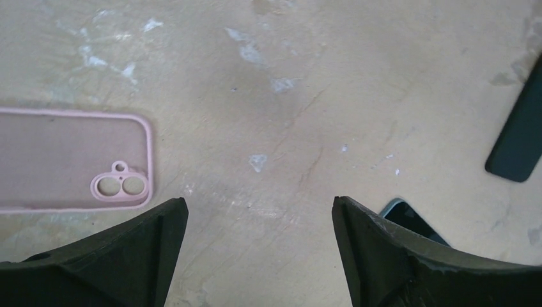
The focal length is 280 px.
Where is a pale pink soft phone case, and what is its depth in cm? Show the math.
Pixel: (68, 148)
Edge pixels: (76, 110), (76, 210)
Size in pixels = 210 - 110 = 100 px
Real size ≈ 7.9 cm
Depth = focal length × real size / size in pixels = 280 × 7.9 / 100 = 22.1 cm
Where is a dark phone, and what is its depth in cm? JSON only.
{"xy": [516, 153], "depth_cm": 32.0}
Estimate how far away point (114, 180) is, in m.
0.218
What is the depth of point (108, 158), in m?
0.212
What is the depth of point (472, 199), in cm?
33.1
